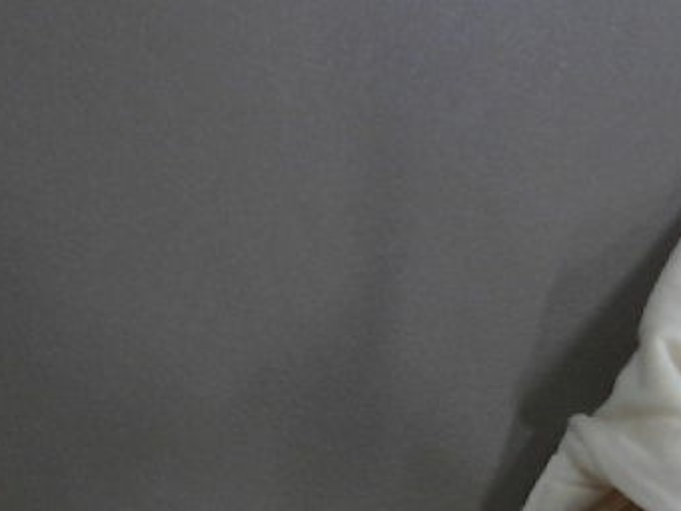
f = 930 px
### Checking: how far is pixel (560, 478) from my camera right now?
Roughly 15.0 centimeters.

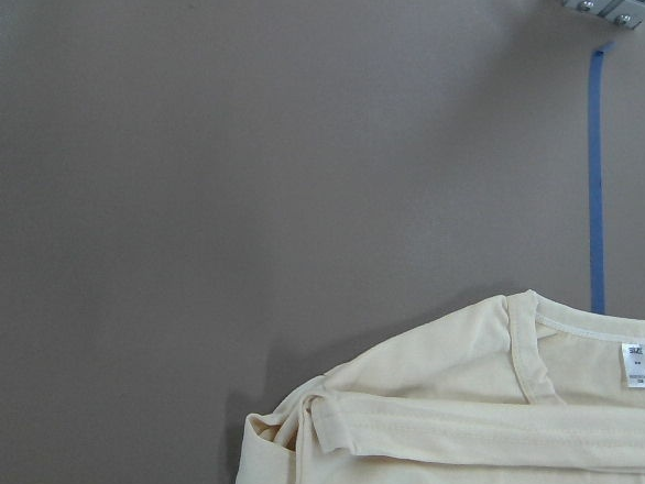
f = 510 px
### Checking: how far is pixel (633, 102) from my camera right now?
Roughly 37.1 centimeters.

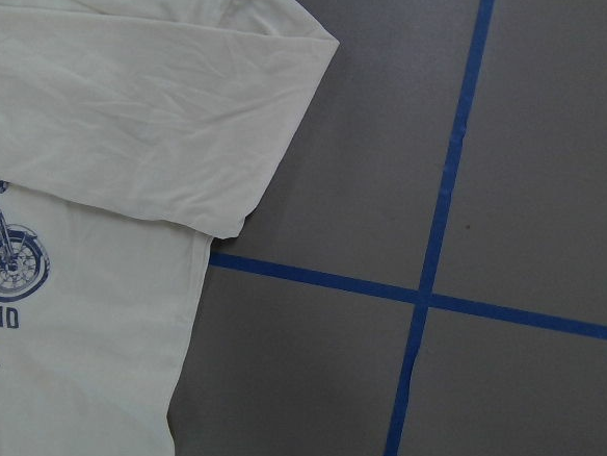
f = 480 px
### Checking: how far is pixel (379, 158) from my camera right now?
Roughly 34.5 centimeters.

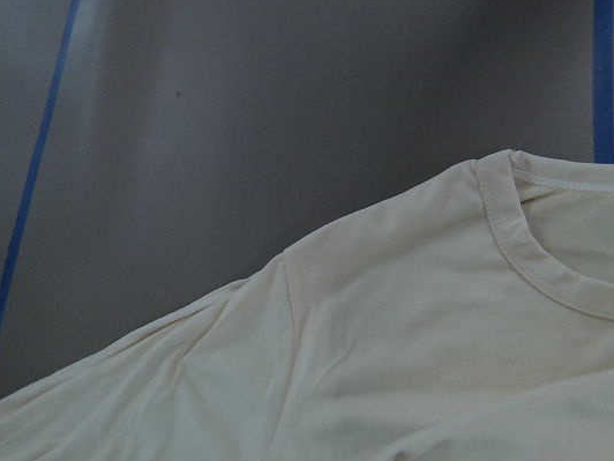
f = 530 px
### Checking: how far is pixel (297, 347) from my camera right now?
Roughly 31.2 centimeters.

